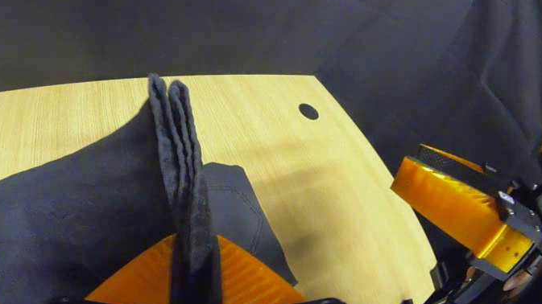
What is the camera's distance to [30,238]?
0.588 ft

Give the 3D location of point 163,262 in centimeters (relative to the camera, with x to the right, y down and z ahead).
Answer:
(-5.0, 6.5, 11.1)

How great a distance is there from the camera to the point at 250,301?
0.087 metres

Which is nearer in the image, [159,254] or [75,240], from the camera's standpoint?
[159,254]

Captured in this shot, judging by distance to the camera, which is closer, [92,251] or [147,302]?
[147,302]

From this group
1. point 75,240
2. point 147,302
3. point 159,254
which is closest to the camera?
point 147,302

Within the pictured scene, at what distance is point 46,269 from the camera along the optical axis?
0.561 ft

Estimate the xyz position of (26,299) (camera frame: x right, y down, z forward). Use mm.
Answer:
(-238, 200, 137)

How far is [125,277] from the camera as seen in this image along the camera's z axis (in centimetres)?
9.0

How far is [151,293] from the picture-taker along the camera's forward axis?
0.082 meters

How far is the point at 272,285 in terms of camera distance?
100 millimetres

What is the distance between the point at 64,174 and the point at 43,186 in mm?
36

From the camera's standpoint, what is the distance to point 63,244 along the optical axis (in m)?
0.199

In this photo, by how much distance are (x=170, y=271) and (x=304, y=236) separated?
0.351m

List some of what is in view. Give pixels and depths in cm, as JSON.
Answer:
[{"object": "dark jeans", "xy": [61, 225], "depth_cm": 21.0}]

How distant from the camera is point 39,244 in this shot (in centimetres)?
18.2

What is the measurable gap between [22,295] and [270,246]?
325 millimetres

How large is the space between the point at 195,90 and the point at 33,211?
0.407 metres
